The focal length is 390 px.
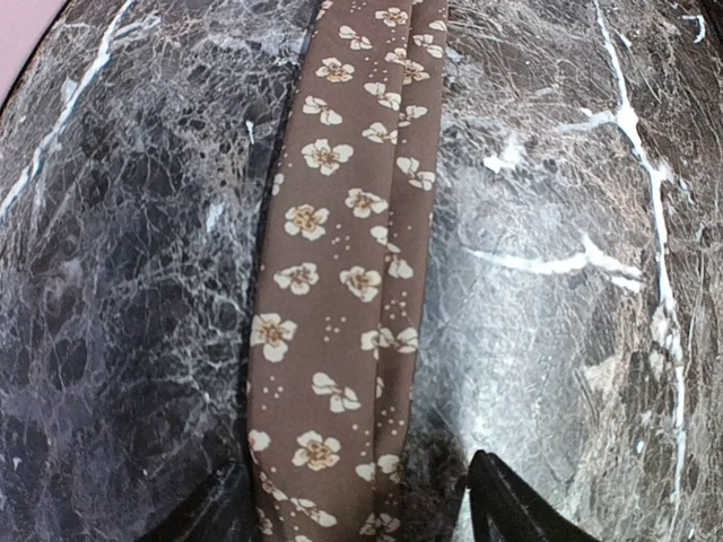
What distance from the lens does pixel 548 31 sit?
13.0 centimetres

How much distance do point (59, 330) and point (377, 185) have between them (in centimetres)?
10.9

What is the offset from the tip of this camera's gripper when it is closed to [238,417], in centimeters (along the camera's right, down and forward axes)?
(-3.4, -1.4, 0.6)

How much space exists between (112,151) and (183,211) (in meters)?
0.038

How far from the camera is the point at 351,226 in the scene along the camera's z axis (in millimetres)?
102

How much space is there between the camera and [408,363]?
0.328 feet

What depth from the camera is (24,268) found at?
3.95 inches

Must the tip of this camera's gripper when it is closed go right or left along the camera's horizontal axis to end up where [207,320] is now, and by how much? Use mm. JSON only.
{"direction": "left", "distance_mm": 43}

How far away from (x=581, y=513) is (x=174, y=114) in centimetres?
19.2

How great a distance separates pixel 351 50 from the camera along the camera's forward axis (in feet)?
0.379

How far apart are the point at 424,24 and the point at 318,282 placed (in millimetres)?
105

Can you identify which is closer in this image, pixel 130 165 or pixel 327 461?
pixel 327 461

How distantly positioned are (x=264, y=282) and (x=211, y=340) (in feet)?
0.075

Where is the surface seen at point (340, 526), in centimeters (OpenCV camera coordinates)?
(-0.3, 6.6, 8.5)

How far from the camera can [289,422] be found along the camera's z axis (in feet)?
0.295

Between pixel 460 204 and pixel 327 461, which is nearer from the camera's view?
pixel 327 461

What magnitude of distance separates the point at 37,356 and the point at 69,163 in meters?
0.067

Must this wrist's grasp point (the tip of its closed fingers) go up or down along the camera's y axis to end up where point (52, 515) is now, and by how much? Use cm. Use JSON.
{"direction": "down", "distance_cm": 2.9}

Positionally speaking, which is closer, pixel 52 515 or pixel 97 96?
pixel 52 515

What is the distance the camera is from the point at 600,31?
0.441 ft

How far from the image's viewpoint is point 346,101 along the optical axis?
11.1cm

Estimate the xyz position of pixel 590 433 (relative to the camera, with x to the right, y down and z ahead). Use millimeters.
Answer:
(78, 53, 103)

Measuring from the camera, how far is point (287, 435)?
89 mm

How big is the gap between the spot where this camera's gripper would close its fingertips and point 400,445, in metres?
0.014

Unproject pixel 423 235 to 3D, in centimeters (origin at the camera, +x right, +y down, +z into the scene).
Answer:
(2.0, -1.0, 10.8)
